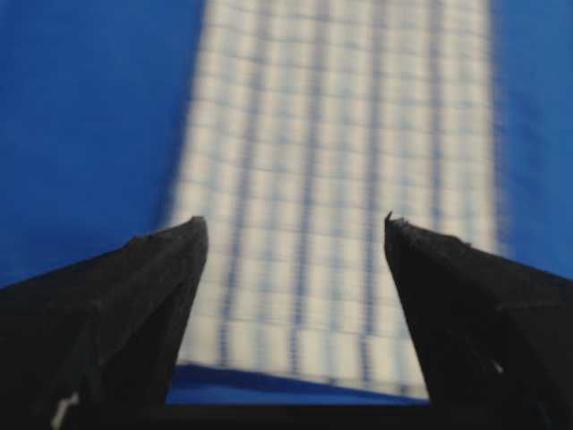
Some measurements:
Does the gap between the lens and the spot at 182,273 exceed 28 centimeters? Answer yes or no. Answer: no
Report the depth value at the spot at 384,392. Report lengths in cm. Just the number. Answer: 21.8
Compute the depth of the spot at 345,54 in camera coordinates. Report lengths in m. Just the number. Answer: 0.269
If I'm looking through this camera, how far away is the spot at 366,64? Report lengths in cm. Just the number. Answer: 26.7
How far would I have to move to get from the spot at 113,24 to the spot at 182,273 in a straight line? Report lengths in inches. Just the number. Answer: 7.0
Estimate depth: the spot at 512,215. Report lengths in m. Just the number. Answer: 0.244
